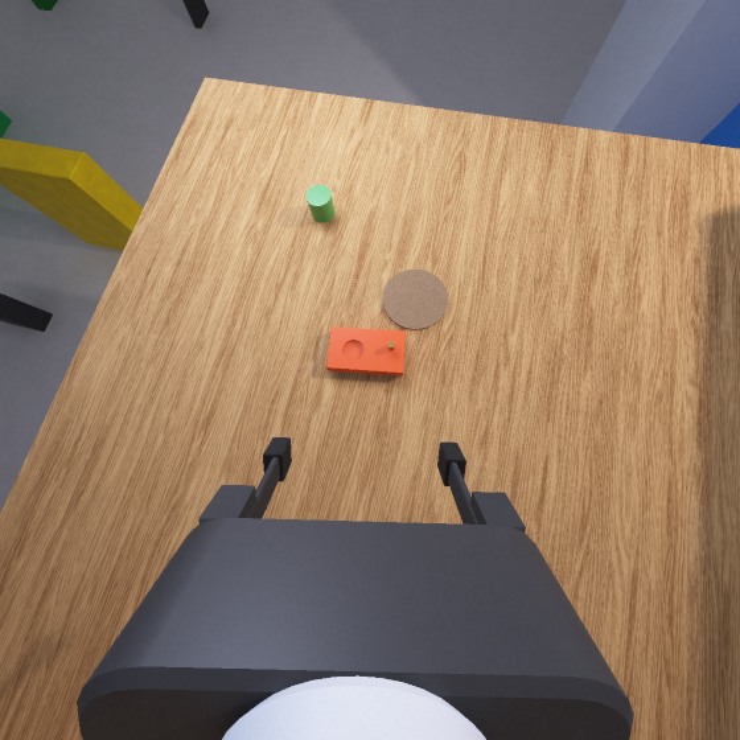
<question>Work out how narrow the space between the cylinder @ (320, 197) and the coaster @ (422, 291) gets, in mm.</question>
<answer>137</answer>
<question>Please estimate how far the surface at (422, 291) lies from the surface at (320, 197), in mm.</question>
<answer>197</answer>
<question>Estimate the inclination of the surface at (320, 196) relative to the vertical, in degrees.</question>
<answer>89</answer>
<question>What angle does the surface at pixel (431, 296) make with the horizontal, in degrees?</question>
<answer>0</answer>
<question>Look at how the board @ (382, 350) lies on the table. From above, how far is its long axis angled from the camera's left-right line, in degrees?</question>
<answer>5</answer>
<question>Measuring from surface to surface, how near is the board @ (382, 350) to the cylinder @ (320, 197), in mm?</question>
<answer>176</answer>
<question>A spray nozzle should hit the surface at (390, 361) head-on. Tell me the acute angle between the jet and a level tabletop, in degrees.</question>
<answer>90</answer>
